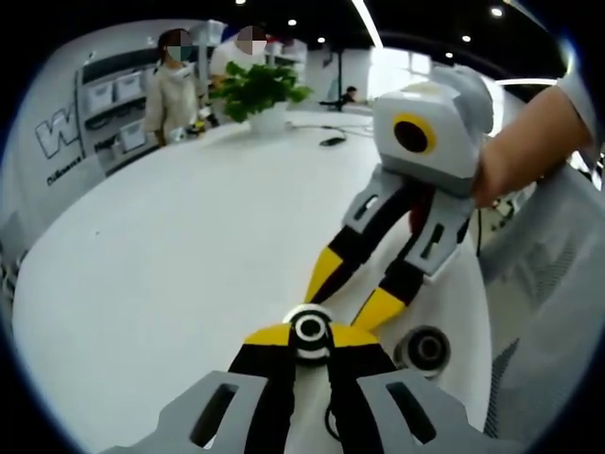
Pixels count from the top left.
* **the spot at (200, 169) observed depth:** 41.2 cm
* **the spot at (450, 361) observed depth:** 10.3 cm
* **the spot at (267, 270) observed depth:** 18.4 cm
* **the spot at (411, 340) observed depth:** 11.0 cm
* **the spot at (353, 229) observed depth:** 14.7 cm
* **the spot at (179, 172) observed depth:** 41.3 cm
